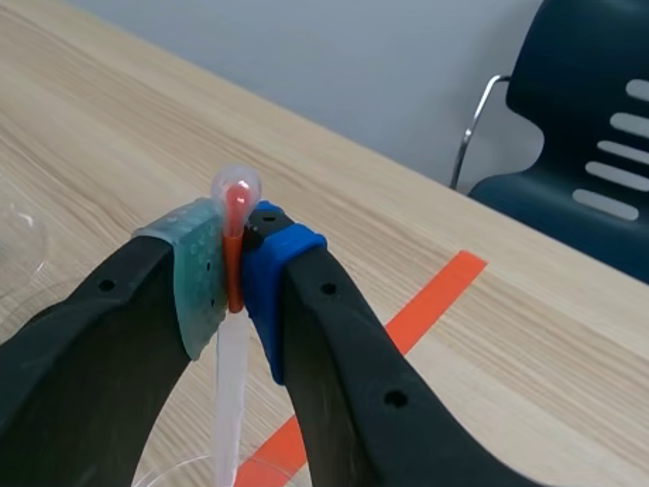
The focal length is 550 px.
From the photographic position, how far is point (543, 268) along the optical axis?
38.5 centimetres

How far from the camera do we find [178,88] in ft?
1.717

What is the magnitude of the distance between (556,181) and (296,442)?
35.10 inches

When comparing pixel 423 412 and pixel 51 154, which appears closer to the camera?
pixel 423 412

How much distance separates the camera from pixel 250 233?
0.362 ft

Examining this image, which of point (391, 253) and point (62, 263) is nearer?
point (62, 263)

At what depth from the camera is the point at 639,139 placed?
0.901m

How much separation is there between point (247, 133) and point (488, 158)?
2.373 ft

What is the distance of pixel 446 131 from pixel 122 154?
0.757m

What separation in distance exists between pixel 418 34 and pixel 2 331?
84.8cm

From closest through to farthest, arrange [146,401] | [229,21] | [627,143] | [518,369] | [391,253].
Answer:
[146,401], [518,369], [391,253], [627,143], [229,21]

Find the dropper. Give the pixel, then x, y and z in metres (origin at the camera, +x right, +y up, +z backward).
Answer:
(229,391), at (-0.024, -0.037, -0.138)

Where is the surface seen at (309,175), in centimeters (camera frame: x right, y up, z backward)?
(-1.2, 5.3, -43.4)

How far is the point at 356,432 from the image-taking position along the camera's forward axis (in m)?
0.063

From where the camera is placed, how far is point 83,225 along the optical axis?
355 mm

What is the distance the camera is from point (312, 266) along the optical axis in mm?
96

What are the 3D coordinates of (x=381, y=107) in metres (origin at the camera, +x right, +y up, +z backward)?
(0.108, 0.258, -1.047)

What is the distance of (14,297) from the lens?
301mm
